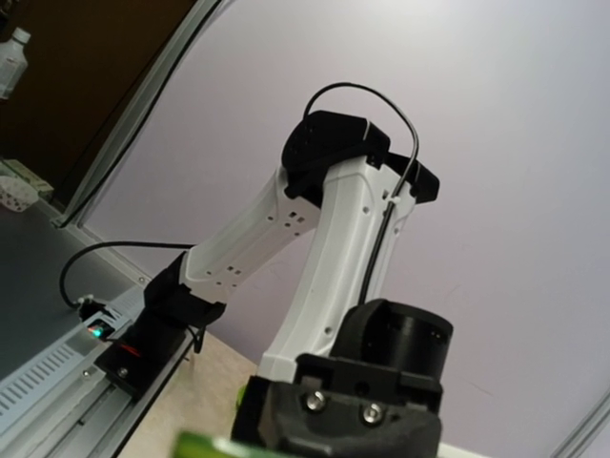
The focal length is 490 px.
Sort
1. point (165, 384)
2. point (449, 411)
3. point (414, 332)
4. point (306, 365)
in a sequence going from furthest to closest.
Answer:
point (449, 411) → point (165, 384) → point (414, 332) → point (306, 365)

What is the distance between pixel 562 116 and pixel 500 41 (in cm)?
16.8

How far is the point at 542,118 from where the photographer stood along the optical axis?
76.8cm

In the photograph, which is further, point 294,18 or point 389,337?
point 294,18

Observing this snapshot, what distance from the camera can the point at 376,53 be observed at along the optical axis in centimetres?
76.4

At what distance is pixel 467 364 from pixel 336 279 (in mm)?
624

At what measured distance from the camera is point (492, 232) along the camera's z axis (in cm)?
80.4

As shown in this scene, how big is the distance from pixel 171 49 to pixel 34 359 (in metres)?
0.521

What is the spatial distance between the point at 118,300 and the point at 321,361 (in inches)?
22.72

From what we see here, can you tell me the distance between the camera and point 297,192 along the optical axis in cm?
43.8

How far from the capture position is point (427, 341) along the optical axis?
0.262 meters

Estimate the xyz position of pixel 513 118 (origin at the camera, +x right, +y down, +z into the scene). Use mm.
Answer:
(359, -186, 770)

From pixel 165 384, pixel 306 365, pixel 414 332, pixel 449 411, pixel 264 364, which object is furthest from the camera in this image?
pixel 449 411

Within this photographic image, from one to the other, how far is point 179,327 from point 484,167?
54.9 centimetres

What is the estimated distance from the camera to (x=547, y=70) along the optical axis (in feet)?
2.468

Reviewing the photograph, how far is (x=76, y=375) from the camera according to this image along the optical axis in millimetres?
497

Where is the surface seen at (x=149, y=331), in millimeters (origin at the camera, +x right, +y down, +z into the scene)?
(-191, 129, 593)

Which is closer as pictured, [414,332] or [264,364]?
[414,332]

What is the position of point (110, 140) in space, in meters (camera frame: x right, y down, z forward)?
(-0.321, -0.149, 0.783)

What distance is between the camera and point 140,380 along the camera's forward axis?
55.3cm

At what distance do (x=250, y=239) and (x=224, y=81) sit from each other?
389 mm

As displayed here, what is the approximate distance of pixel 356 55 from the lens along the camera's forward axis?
0.766m

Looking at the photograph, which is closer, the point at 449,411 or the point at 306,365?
the point at 306,365
